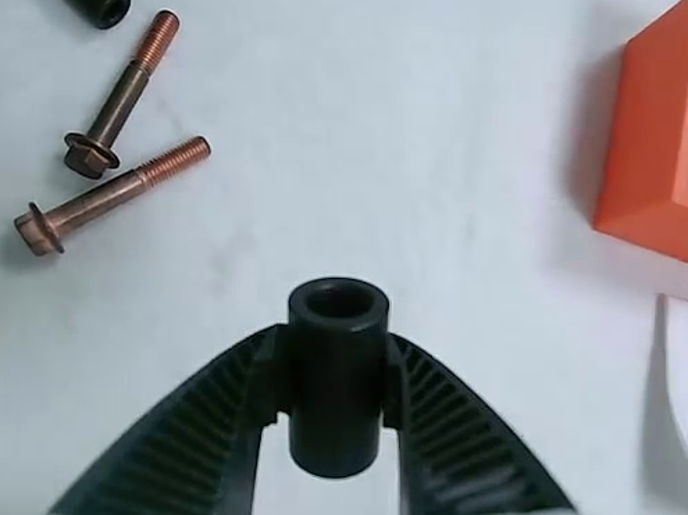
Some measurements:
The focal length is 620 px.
The orange bin at column 678, row 135 closer than 500mm to the lens? True or false?
true
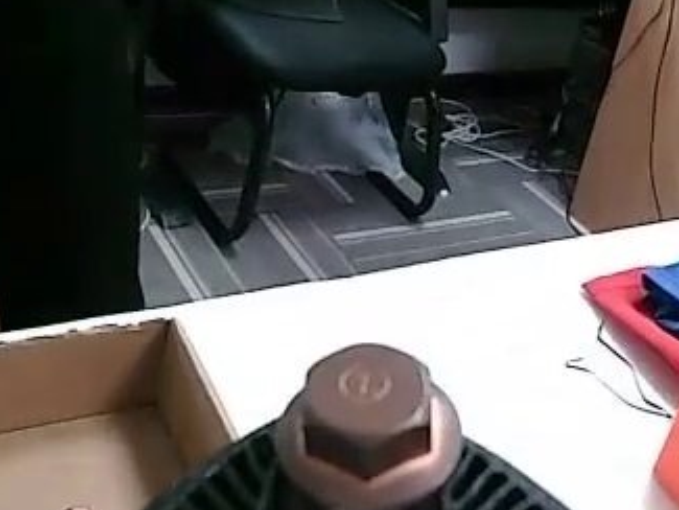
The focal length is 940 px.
The copper-coloured bolt at column 366, row 412 closer than 40mm to the lens? True or false?
false
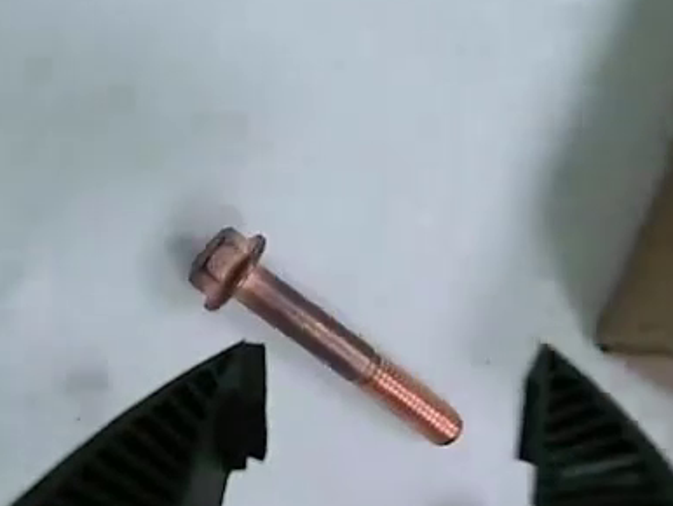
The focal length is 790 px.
Point column 54, row 6 closer than 400mm to the lens? True or false?
true
